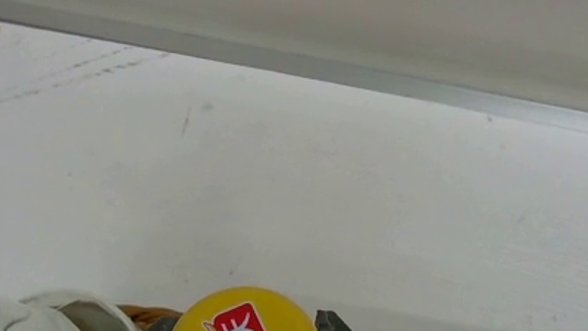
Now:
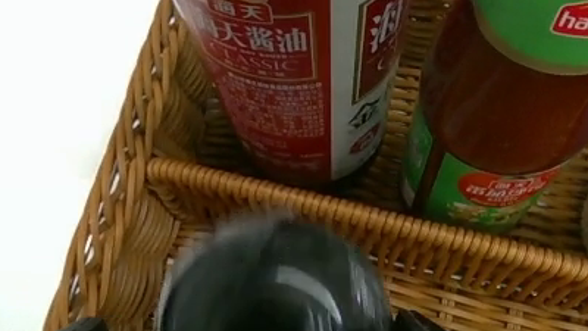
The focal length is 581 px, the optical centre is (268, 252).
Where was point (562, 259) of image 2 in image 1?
out of view
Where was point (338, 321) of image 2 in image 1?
out of view
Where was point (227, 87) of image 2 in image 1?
out of view
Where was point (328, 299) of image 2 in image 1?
out of view
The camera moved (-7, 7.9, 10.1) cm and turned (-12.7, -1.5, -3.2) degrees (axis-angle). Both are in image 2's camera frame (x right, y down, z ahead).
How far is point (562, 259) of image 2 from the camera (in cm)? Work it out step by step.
Match in image 1: out of view, so can't triangulate
Depth by eye ~ 18.8 cm
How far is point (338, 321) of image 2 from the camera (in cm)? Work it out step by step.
Match in image 1: out of view, so can't triangulate
Depth by eye ~ 13.7 cm
